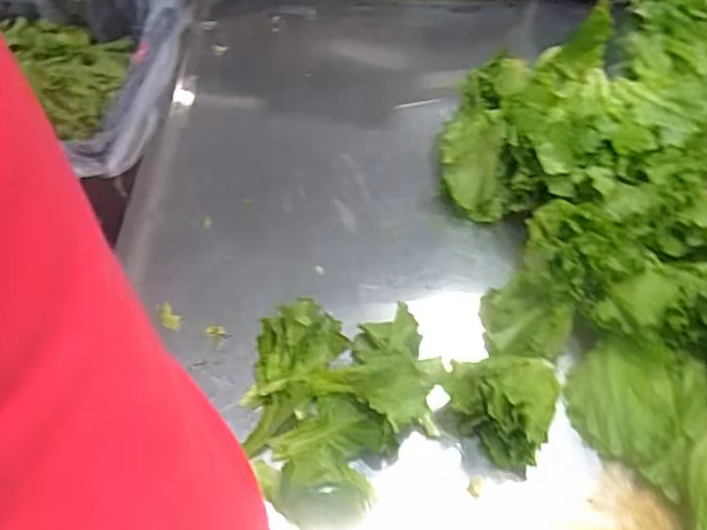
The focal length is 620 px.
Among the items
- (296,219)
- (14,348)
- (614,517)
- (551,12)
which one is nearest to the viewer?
(14,348)

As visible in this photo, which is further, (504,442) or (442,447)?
(442,447)

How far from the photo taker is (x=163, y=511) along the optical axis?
15.0 centimetres

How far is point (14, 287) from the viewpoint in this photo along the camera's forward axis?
0.120 m

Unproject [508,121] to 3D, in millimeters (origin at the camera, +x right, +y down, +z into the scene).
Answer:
(165, -153, 665)

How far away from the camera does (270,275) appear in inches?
25.34

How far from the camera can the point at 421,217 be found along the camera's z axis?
0.711 m

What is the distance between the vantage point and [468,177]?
27.60 inches

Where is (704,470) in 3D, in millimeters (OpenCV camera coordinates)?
(276, 162, 488)

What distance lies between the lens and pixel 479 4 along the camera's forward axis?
106.6 cm

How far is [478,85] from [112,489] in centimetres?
68.4

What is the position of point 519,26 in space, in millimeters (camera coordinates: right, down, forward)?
(304, -436, 1149)

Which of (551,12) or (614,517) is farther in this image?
(551,12)

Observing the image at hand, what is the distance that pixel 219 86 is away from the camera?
846 mm

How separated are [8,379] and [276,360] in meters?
0.455

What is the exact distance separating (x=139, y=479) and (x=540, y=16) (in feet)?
3.778

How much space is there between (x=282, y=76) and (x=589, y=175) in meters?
0.441

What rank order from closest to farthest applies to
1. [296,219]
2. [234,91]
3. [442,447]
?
1. [442,447]
2. [296,219]
3. [234,91]

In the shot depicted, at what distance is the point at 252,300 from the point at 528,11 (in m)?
0.793

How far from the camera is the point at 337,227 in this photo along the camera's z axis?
0.694 metres

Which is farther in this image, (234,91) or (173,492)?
(234,91)

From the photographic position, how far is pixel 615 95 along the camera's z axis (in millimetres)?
690

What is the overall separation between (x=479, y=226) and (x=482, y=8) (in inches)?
21.53
